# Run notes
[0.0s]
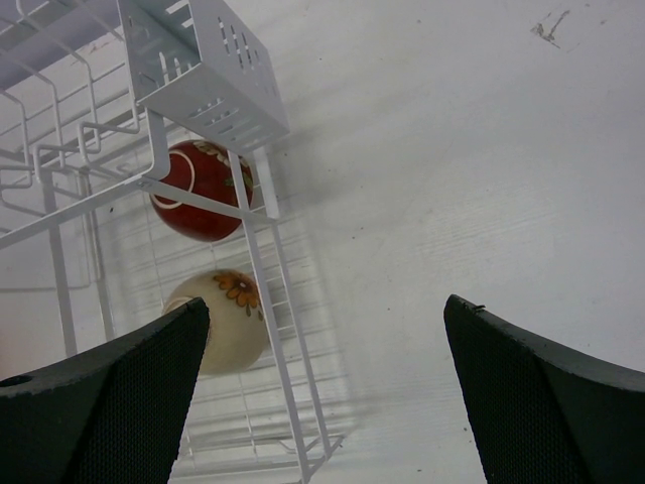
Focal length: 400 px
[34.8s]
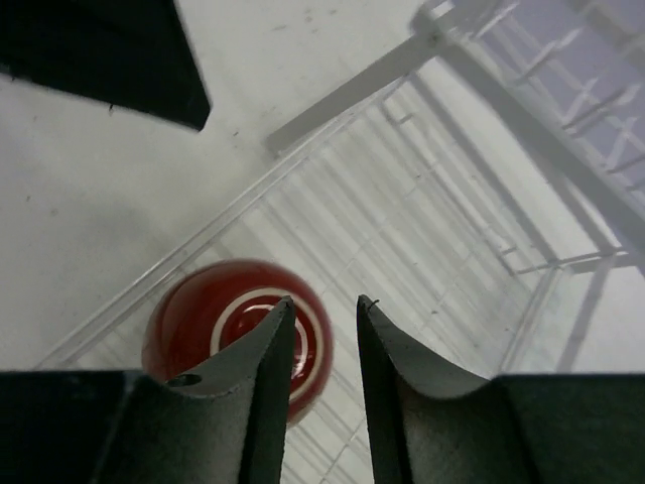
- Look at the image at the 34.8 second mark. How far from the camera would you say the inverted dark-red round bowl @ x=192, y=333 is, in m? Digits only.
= 0.194
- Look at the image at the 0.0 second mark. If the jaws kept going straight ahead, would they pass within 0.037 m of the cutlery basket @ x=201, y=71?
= no
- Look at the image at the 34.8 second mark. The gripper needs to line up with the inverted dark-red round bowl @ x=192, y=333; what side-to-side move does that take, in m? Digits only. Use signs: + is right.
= -0.067
